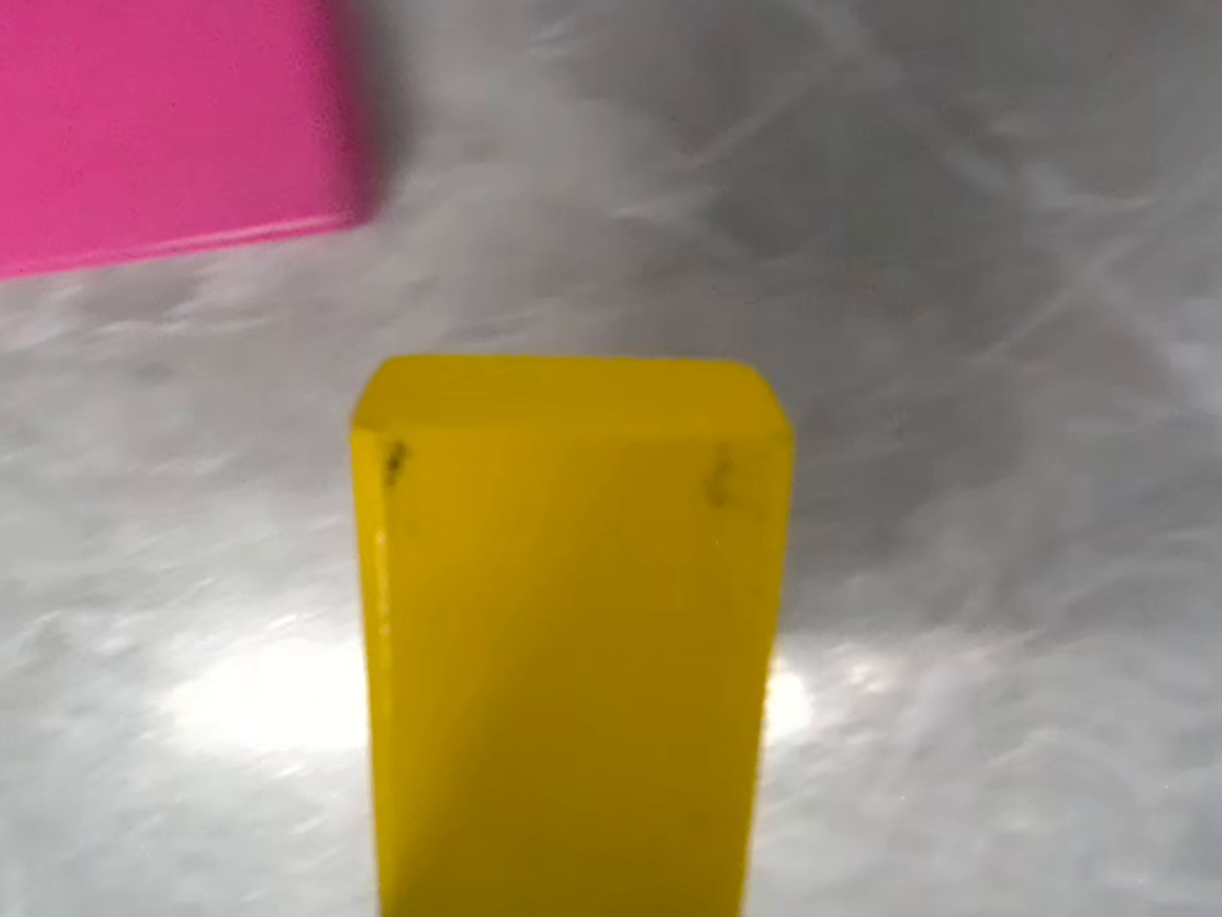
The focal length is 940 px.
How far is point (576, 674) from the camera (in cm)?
6.8
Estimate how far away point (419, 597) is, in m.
0.066
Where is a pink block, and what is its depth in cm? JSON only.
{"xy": [88, 118], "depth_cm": 10.3}
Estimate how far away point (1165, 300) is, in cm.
11.0
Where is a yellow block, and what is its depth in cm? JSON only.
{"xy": [574, 496], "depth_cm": 6.4}
